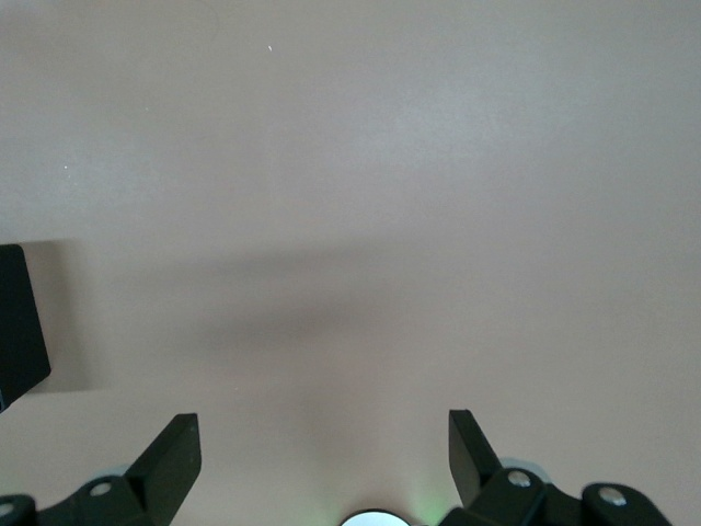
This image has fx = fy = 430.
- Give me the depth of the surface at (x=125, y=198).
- 63.5 cm
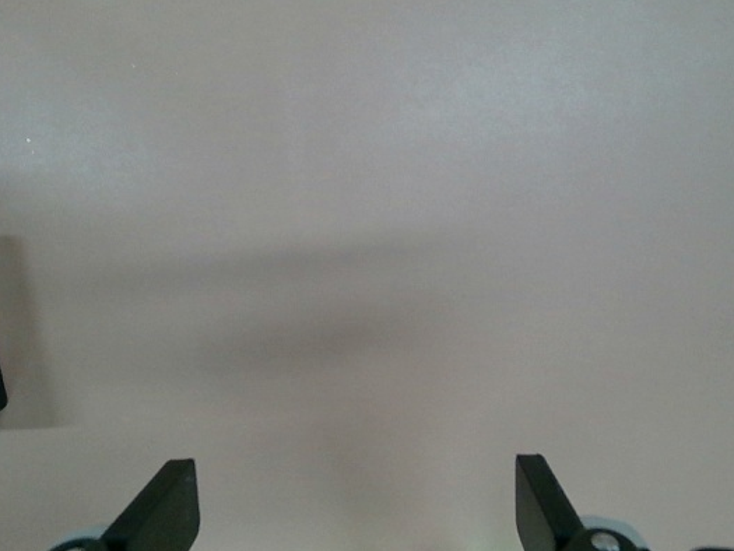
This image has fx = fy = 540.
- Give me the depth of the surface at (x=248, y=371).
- 67.6 cm
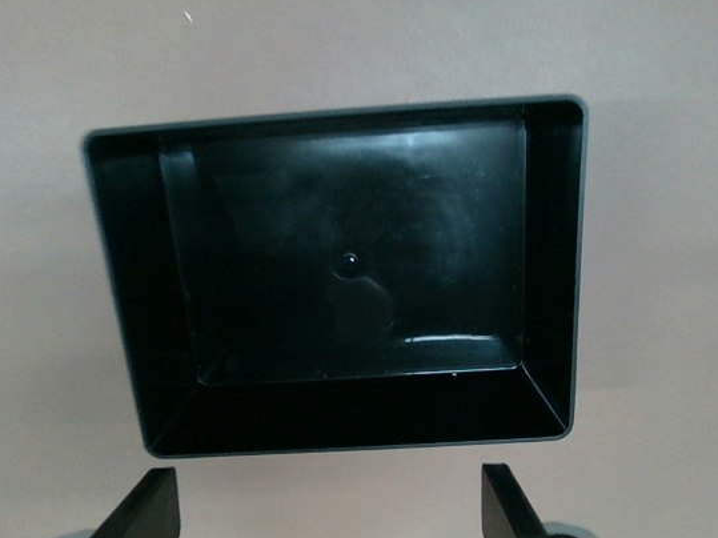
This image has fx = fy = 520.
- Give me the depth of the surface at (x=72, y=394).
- 49.3 cm
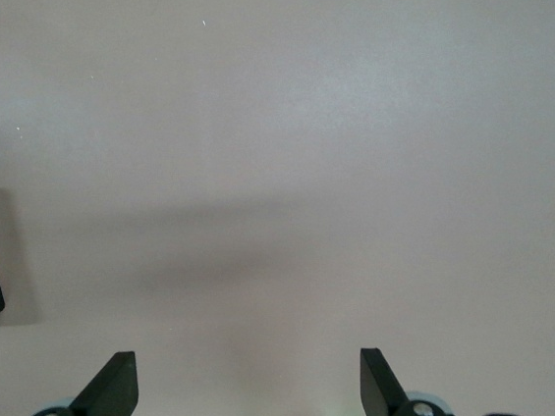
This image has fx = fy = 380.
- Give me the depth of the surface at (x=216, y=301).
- 66.1 cm
